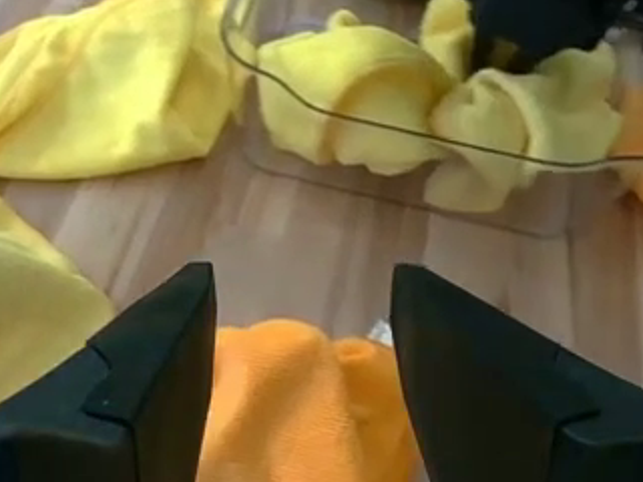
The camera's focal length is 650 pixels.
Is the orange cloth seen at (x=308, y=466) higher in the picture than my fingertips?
no
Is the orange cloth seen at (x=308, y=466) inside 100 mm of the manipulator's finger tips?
no
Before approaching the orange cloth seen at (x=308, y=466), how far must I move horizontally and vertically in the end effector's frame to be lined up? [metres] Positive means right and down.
[0.013, 0.149]
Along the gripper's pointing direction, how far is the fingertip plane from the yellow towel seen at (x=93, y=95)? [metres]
0.327
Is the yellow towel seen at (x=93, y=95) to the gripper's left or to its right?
left
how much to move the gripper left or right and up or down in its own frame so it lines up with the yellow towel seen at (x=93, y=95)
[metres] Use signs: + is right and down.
[-0.116, 0.036]
